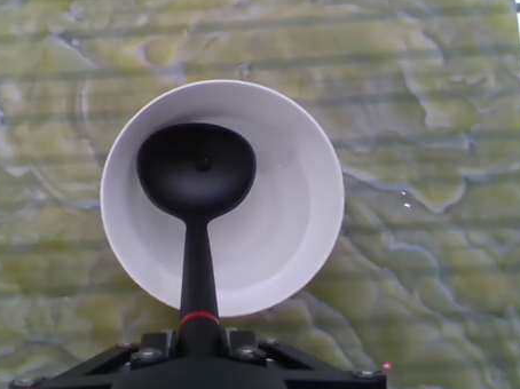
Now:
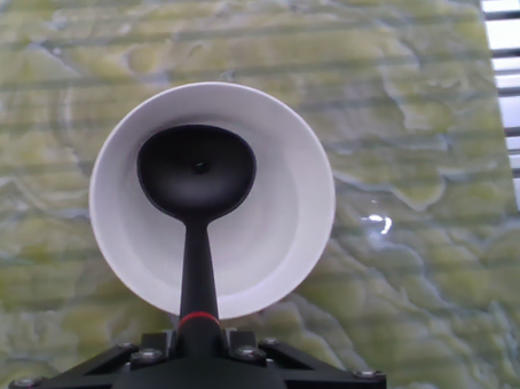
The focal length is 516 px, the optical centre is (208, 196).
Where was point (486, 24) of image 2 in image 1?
[517, 16]
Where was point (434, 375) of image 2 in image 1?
[443, 379]
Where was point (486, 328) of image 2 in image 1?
[501, 334]
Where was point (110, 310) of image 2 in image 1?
[122, 300]
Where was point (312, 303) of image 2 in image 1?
[321, 301]
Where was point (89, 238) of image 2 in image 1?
[102, 230]
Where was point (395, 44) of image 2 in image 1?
[419, 36]
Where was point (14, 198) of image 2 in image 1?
[33, 187]
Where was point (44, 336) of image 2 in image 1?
[58, 322]
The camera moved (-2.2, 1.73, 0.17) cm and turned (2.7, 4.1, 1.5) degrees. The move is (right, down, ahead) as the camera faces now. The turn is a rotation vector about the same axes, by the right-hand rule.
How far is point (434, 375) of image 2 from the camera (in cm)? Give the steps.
In image 1: (443, 379)
Lens distortion: small
Without the rotation = (443, 379) rotated by (-2.7, -4.1, -1.5) degrees = (408, 395)
Disparity in x = 408 − 434 = -26 px
Pixels from centre = 408 − 208 = 200 px
Depth = (focal length × move right − pixels from centre × move ahead) / disparity = (516 × (-2.2) − 200 × 0.17) / (-26) = (-1135.2 − 34) / (-26) = -1169.2 / (-26) = 45.0 cm
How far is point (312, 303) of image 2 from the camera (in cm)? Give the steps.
In image 1: (321, 301)
Lens distortion: small
Without the rotation = (321, 301) rotated by (-2.7, -4.1, -1.5) degrees = (287, 323)
Disparity in x = 287 − 312 = -25 px
Pixels from centre = 287 − 208 = 79 px
Depth = (focal length × move right − pixels from centre × move ahead) / disparity = (516 × (-2.2) − 79 × 0.17) / (-25) = (-1135.2 − 13.43) / (-25) = -1148.63 / (-25) = 45.9 cm
